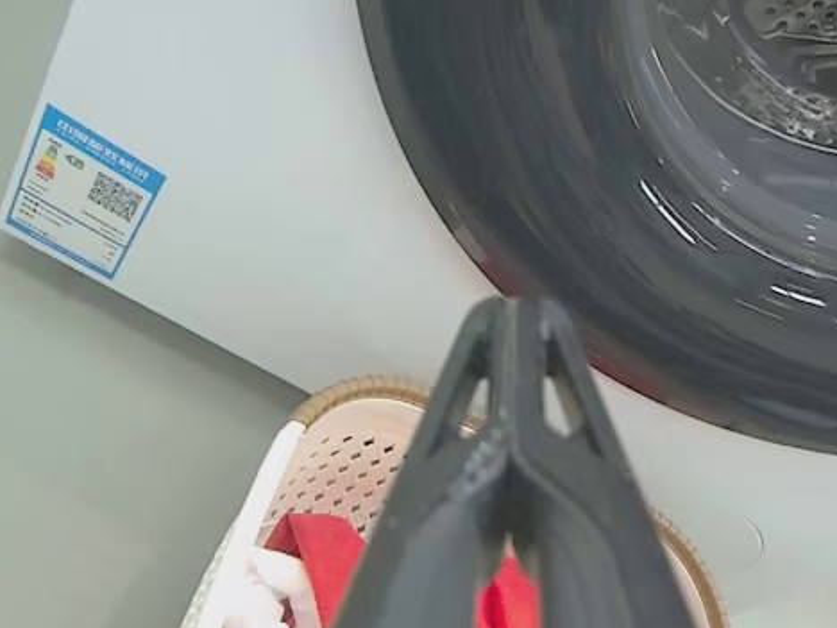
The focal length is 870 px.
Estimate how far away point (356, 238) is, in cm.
46.7
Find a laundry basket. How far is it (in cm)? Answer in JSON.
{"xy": [329, 466], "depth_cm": 48.9}
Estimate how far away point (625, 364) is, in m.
0.446
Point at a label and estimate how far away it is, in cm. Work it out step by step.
Pixel: (83, 188)
Edge pixels: (25, 162), (139, 226)
Apparent size = sqrt((139 - 25)^2 + (226 - 162)^2) = 131 px
Real size ≈ 6.9 cm
Distance from the camera = focal length * real size / apparent size = 870 * 6.9 / 131 = 45.8 cm
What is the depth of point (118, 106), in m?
0.434
